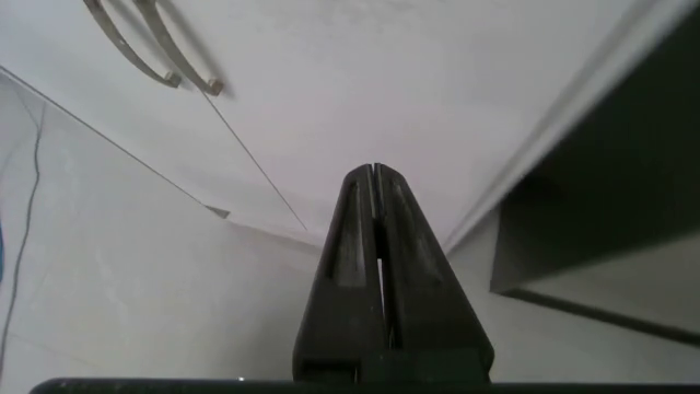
Compare the depth of the spot at (70, 363) and the spot at (102, 146); which is closer to the camera? Format: JSON
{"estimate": "spot at (70, 363)"}
Could you estimate how far the spot at (68, 359) is from the camera (inches)? Round it. Format: JSON
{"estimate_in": 38}
Measure the straight-line distance from the spot at (66, 302) to the spot at (34, 368). In inches, please. Round it. Format: JSON
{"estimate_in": 7}
Give me the direct distance from the spot at (47, 331) to the spot at (102, 146). In inches, please. Round it. Format: JSON
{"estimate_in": 23}
